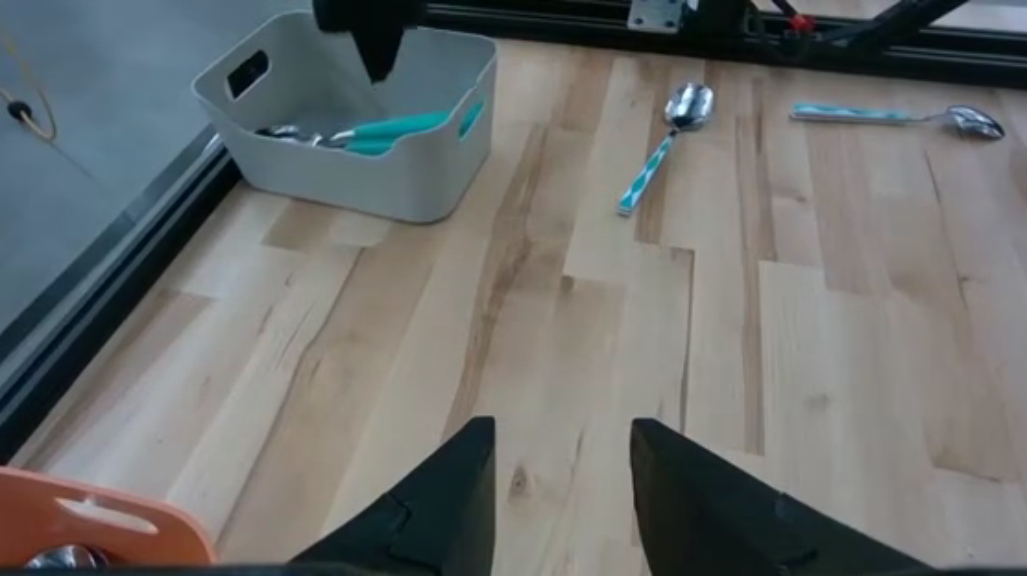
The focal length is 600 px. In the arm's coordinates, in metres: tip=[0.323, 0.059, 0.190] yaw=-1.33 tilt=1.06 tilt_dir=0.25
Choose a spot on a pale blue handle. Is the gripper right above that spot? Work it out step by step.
Pale blue handle: pixel (643, 178)
Spot straight below the gripper: below the image
Offset right in the image ~ 0.088 m
Offset up in the image ~ 0.336 m
Image right, in the arm's axes = (cos(yaw), sin(yaw)) = (cos(-1.33), sin(-1.33)) = (0.238, -0.971)
Image up, in the arm's axes = (-sin(yaw), cos(yaw)) = (0.971, 0.238)
Move = offset right * image right + offset up * image up = 0.088 * (0.238, -0.971) + 0.336 * (0.971, 0.238) = (0.347, -0.005) m
New position = tip + move = (0.323, 0.059) + (0.347, -0.005) = (0.670, 0.054) m
Length of the move = sqrt(0.347**2 + (-0.005)**2) = 0.347 m
Lined up (within 0.02 m)? 0.347 >= 0.02, so no
